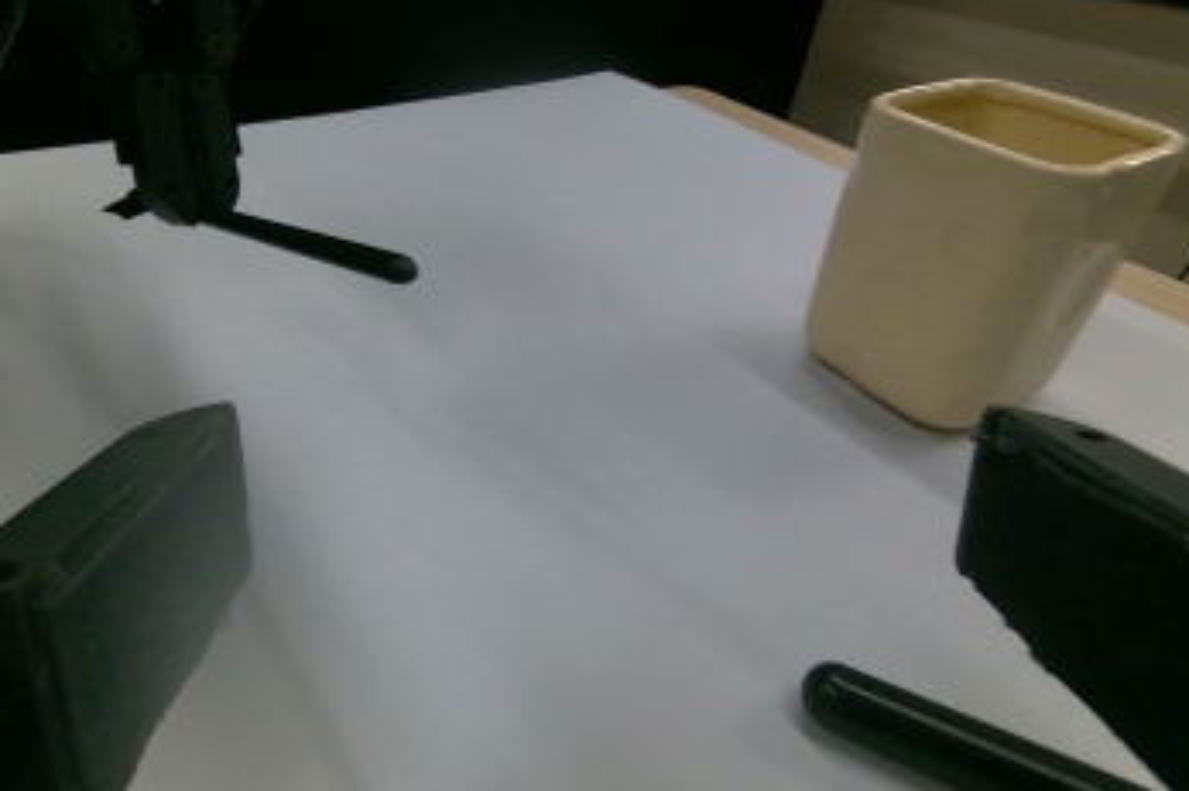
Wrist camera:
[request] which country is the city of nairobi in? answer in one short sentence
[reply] nairobi is in kenya.
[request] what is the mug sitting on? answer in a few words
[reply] a white surface
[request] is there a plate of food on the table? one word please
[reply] no
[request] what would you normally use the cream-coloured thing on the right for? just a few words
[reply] drinking hot drinks
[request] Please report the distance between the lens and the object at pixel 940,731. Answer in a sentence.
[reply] The distance from the camera to the object at pixel 940,731 is 17.8 centimetres.
